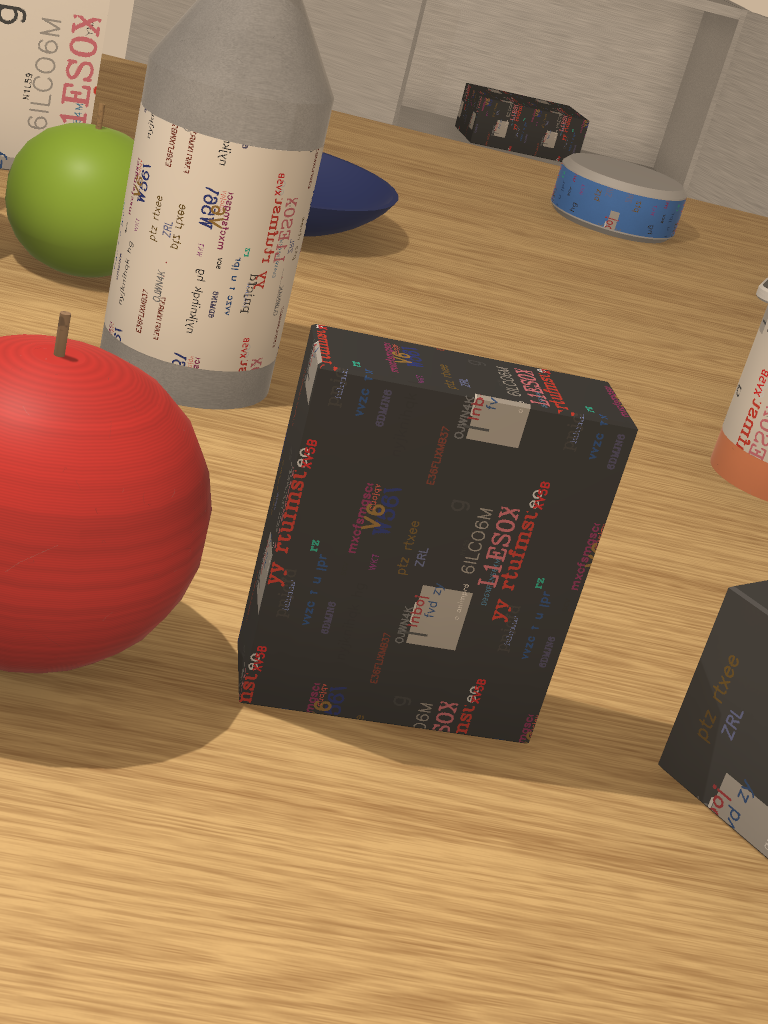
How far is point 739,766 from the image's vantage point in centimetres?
35.4

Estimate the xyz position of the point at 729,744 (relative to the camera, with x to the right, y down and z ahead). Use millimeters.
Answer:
(86, 58, 356)

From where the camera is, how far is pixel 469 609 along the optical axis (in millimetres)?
349

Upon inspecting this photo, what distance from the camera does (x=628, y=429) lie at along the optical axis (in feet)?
1.09

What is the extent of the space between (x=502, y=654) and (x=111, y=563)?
0.336ft

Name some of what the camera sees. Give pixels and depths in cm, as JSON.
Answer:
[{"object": "box", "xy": [428, 535], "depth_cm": 33.8}]

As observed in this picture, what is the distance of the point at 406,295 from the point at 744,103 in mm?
1271

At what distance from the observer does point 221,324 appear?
499mm

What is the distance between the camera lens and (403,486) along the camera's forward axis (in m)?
0.33

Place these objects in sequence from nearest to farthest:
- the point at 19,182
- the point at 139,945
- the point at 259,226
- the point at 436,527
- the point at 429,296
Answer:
the point at 139,945
the point at 436,527
the point at 259,226
the point at 19,182
the point at 429,296

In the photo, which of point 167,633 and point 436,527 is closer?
point 436,527

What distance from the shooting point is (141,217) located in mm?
491

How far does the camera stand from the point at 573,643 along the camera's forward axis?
425mm

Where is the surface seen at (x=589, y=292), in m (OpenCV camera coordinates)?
(0.112, -0.120, 0.785)

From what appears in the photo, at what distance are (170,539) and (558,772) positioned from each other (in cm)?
11.7

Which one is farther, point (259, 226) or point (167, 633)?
point (259, 226)

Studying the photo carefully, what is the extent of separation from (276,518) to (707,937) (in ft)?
0.45

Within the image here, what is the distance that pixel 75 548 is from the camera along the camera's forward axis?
0.30m
